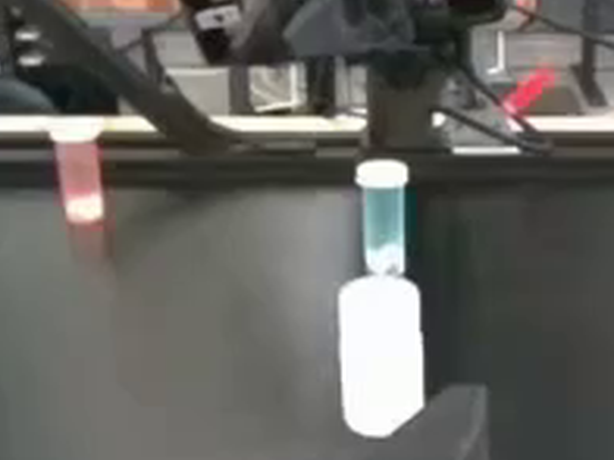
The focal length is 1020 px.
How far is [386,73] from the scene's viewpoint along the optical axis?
719mm

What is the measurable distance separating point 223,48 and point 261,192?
0.152m

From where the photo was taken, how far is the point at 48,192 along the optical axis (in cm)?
75.7

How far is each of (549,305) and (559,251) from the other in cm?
7.5

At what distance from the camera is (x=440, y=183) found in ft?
2.411

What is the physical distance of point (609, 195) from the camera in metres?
0.696

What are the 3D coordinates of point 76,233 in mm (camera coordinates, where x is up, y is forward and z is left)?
(-3, 672, 133)

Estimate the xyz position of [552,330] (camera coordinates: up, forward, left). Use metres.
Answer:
(-0.051, 0.504, -0.125)

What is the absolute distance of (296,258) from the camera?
61.8cm

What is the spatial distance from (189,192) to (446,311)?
0.266 m

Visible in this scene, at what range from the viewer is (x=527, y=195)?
0.704 meters

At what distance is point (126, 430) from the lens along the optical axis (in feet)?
1.467

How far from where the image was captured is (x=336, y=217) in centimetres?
68.0

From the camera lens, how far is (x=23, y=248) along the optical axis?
0.653 m

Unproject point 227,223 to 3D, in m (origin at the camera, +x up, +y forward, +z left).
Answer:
(0.004, 0.678, 0.045)

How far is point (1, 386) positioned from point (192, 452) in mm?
110
